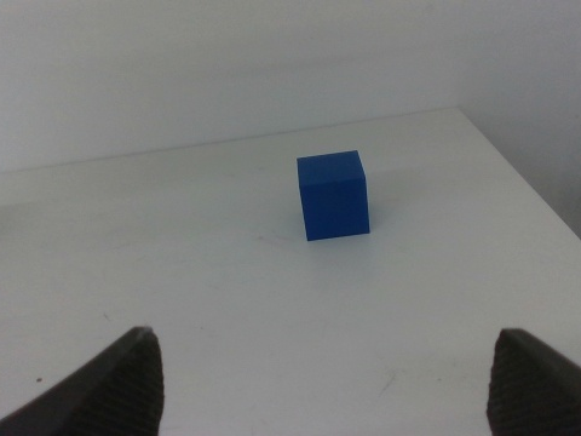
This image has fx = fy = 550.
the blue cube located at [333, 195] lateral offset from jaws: 1.8 cm to the right
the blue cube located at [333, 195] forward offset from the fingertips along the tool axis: 29.4 cm
